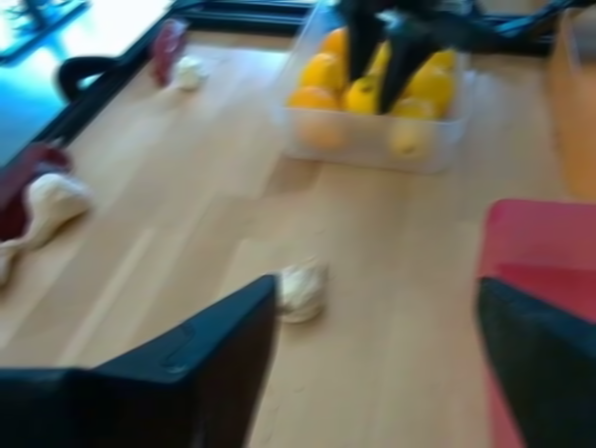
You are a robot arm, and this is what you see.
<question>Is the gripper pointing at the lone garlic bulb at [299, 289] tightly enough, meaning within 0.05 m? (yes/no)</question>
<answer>No.</answer>
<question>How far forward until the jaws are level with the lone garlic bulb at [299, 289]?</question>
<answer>0.154 m.</answer>
